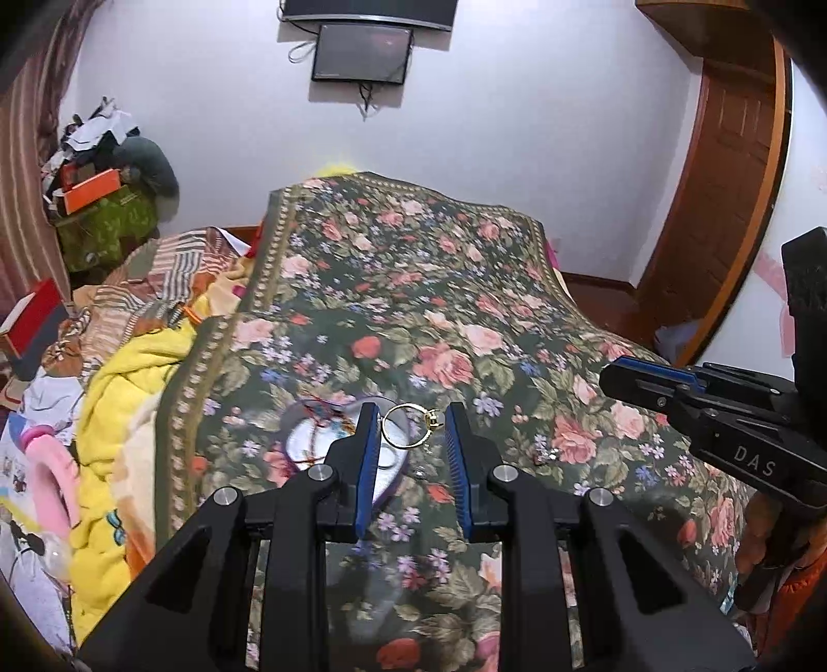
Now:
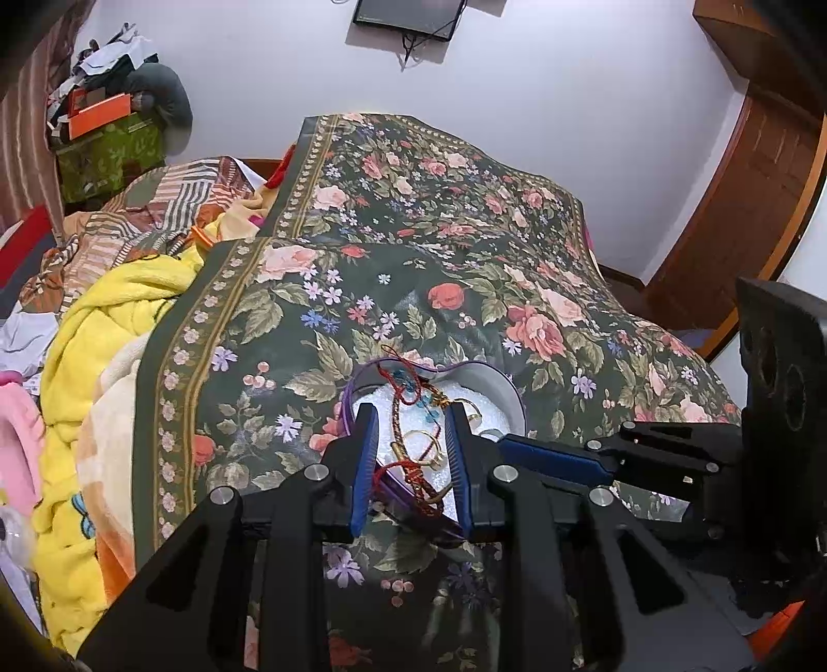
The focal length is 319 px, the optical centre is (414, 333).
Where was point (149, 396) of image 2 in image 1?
[164, 435]
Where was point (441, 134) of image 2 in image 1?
[398, 184]
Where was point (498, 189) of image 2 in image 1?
[452, 229]
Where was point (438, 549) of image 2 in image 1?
hidden
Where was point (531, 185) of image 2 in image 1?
[487, 217]
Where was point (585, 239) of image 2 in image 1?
[548, 259]
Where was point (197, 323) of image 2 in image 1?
[193, 384]
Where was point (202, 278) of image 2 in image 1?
[195, 349]
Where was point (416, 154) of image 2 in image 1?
[373, 209]
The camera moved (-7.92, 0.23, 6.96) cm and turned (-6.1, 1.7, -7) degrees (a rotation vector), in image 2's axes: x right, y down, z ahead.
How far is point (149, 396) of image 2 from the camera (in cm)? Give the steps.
Match in image 1: (164, 435)
Lens distortion: too large to triangulate
Estimated depth ≈ 14.0 cm
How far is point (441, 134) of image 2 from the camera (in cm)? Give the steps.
Match in image 1: (398, 184)
Lens distortion: too large to triangulate
Estimated depth ≈ 67.5 cm
